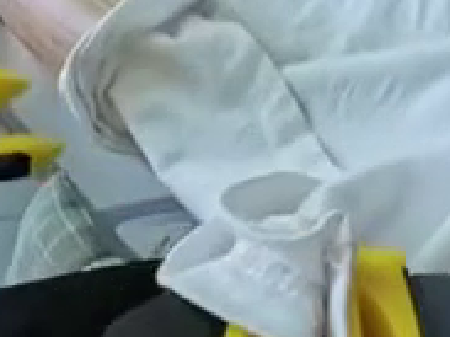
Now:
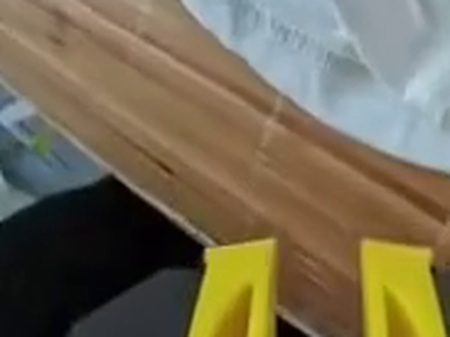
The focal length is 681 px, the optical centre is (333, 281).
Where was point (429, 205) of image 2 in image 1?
out of view
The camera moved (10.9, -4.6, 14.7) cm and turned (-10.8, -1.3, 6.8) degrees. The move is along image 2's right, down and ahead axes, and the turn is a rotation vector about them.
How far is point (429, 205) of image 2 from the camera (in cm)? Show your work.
Match in image 1: out of view, so can't triangulate
Estimated depth ~ 19.8 cm
